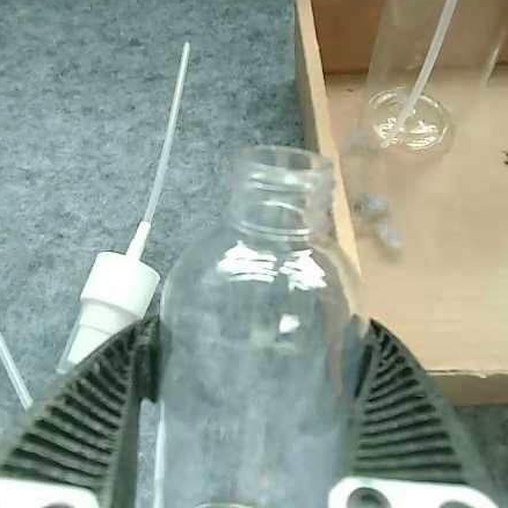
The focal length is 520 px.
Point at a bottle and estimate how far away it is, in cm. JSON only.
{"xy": [265, 325], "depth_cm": 10.1}
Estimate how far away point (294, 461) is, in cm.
10.4
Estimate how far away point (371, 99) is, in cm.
22.5
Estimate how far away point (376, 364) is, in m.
0.11
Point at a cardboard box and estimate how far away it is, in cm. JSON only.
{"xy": [484, 294], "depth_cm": 18.3}
